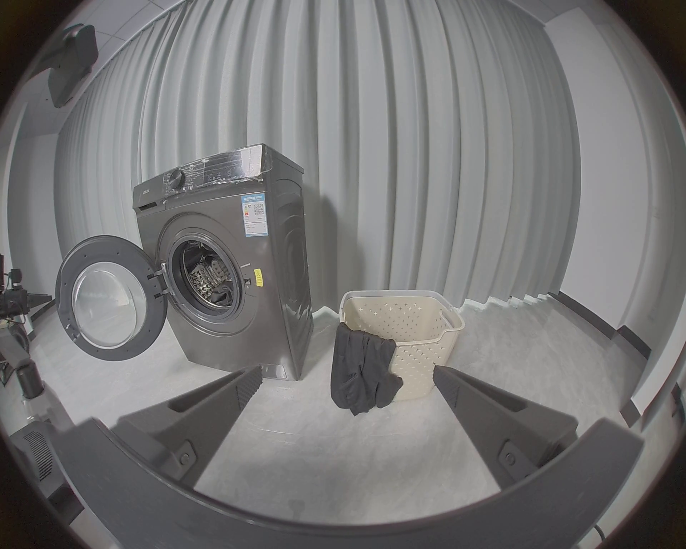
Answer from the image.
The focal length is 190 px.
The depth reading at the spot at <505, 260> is 105.2 centimeters.
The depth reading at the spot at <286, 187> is 55.6 centimeters.
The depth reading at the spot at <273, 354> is 63.3 centimeters.
